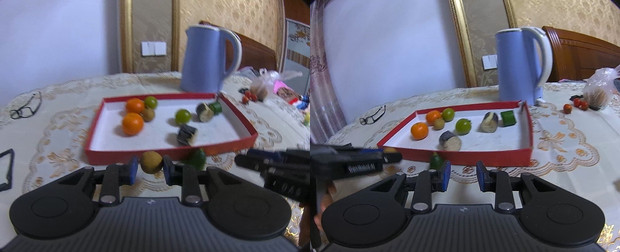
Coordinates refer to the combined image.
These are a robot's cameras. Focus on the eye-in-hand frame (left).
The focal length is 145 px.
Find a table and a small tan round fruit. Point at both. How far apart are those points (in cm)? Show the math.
Table: at (58, 126), depth ≈ 30.0 cm
Small tan round fruit: at (151, 162), depth ≈ 13.2 cm
Difference in the image plane ≈ 22.8 cm
Depth difference = 30.0 − 13.2 = 16.8 cm
Straight-line distance = √(difference in the image plane² + depth difference²) = √(22.8² + 16.8²) = 28.3 cm
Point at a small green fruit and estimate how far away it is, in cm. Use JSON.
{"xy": [197, 159], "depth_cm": 19.5}
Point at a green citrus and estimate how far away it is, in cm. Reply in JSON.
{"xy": [151, 102], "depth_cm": 33.8}
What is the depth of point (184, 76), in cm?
46.6
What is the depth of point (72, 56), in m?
0.750
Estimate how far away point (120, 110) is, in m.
0.359
